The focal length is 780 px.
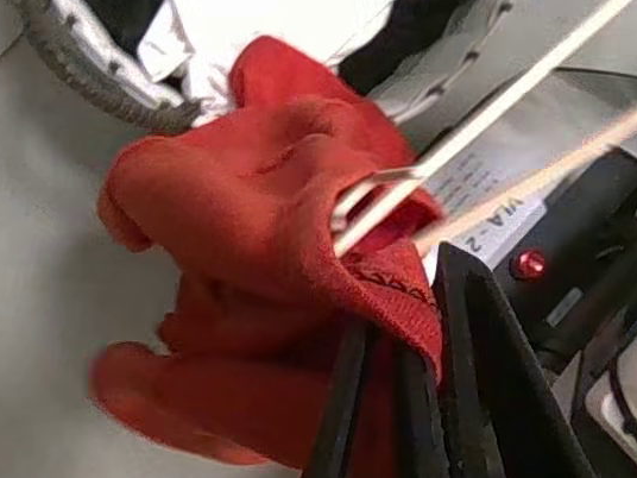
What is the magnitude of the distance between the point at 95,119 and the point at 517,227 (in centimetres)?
48.2

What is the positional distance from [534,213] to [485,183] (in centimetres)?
5.1

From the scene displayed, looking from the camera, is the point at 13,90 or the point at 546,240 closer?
the point at 546,240

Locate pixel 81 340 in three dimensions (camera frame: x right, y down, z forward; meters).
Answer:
(-0.261, 0.114, 0.869)

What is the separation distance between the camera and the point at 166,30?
571 millimetres

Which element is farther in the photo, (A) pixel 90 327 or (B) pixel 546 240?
(A) pixel 90 327

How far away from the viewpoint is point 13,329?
0.862 meters

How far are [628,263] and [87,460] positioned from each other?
0.618 metres

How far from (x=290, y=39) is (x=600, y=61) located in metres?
0.547

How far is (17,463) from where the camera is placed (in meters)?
0.859

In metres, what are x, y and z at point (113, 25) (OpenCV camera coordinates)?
(-0.144, -0.150, 0.571)

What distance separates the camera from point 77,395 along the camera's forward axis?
34.03 inches

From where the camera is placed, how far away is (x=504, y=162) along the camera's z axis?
0.656 metres

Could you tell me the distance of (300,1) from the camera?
1.862 feet

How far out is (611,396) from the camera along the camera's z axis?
0.441 m

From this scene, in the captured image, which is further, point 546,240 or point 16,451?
point 16,451

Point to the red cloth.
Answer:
(234, 211)

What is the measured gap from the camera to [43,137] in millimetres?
869
